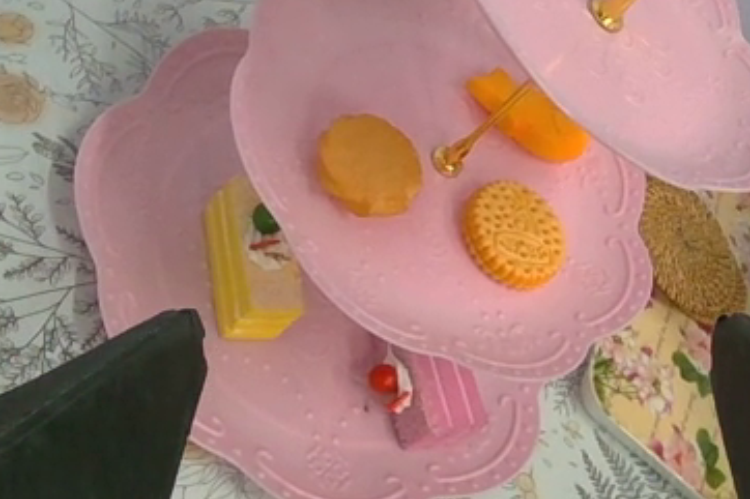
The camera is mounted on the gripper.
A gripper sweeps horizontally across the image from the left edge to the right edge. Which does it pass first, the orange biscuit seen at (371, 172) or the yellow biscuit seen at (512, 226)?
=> the orange biscuit
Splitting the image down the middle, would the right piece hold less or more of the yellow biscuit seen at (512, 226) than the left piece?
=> more
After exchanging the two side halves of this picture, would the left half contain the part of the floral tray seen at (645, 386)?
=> yes
